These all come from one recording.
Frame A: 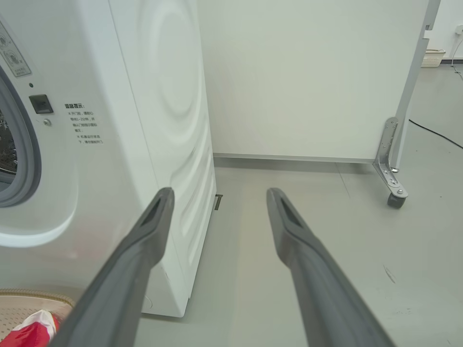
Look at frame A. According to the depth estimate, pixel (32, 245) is 372 mm from the camera.
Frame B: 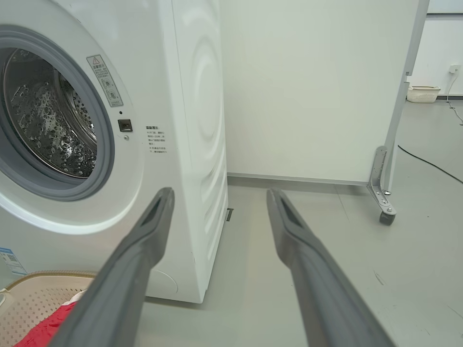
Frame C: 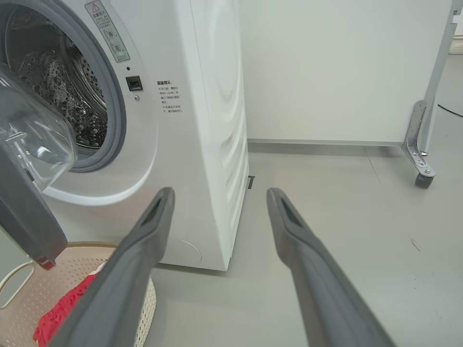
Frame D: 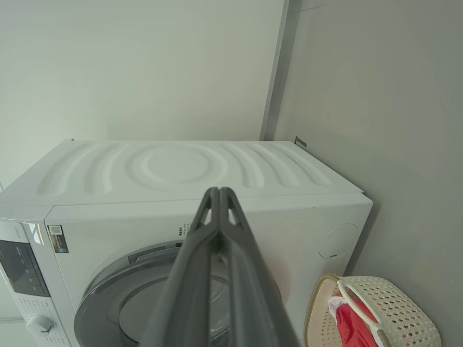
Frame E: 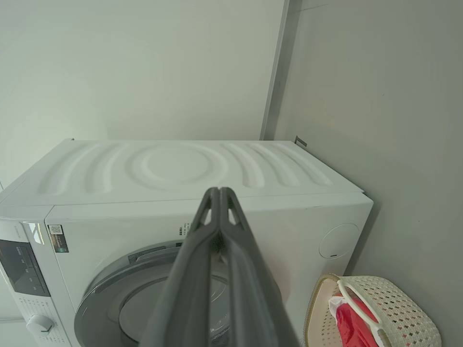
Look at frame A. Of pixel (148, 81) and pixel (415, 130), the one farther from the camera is pixel (415, 130).
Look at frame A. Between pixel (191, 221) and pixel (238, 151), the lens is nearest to pixel (191, 221).
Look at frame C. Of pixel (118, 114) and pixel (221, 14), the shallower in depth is pixel (118, 114).
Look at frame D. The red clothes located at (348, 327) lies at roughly 476 mm from the camera.
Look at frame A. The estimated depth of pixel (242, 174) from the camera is 993 mm.
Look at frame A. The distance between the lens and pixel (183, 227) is 473 mm.
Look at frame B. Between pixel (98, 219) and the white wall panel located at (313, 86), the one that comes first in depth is pixel (98, 219).
